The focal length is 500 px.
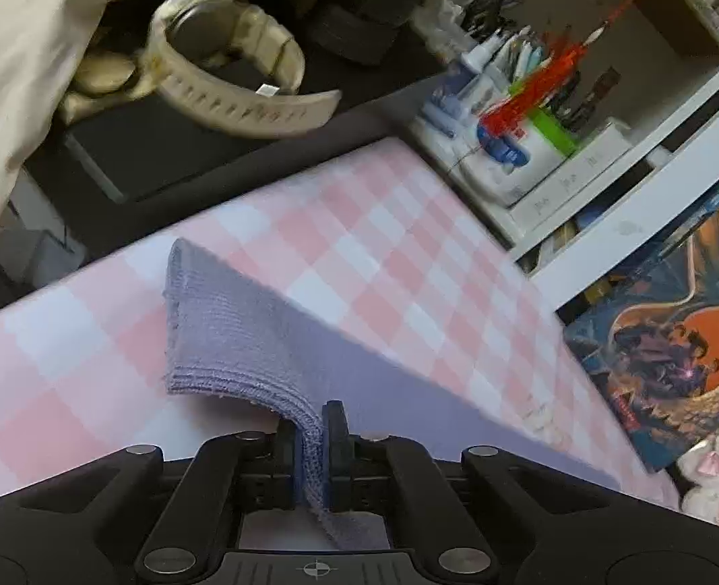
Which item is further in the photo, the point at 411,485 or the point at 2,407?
the point at 2,407

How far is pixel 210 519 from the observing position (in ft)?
0.225

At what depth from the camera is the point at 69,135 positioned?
16.5 cm

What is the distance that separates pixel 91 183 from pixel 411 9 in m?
0.226

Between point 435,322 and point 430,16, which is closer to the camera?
point 435,322

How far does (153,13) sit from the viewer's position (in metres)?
0.201

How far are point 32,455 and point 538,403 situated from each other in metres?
0.286

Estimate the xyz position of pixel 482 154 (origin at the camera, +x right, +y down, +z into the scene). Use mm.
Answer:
(119, -130, 459)

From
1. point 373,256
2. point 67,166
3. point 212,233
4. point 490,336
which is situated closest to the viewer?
point 67,166

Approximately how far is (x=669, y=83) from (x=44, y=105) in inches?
23.91

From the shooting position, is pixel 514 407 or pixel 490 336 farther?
pixel 490 336

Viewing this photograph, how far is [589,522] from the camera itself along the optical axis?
66mm

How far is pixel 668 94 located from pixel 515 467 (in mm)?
523

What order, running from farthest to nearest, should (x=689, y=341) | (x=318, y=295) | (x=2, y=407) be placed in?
(x=689, y=341)
(x=318, y=295)
(x=2, y=407)

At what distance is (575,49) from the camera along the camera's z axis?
0.359m

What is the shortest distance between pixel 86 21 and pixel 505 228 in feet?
1.343

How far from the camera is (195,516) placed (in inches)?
2.71

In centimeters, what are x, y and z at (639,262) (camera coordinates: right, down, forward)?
(23.5, -2.4, 37.5)

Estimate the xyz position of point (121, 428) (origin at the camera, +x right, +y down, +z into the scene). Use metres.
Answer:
(-0.066, 0.039, 0.127)

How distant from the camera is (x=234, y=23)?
8.61 inches

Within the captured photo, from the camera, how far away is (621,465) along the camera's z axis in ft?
1.168

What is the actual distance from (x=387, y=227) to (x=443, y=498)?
0.238 m

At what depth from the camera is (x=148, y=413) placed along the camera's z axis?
136mm
